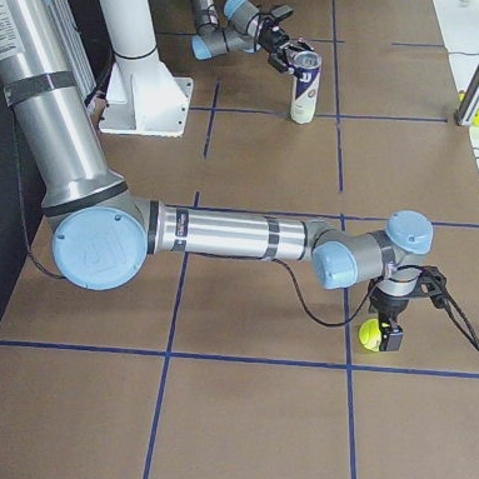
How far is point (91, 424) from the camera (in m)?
0.94
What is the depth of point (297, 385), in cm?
98.4
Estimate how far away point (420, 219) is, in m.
0.76
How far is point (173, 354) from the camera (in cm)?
102.1
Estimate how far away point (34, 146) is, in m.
0.59
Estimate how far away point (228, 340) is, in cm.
103.9
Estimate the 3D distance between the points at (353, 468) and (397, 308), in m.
0.33
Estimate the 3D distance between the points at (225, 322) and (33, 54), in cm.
69.3
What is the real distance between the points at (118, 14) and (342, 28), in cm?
91.4
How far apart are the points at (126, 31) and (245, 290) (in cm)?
74.1
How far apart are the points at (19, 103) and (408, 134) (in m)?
1.14
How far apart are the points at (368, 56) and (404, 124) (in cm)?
34.8
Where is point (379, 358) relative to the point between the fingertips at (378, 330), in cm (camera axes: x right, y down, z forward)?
1.2, 6.8, 3.5
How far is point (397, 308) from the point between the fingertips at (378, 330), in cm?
14.0
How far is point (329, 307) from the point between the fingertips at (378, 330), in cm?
14.0
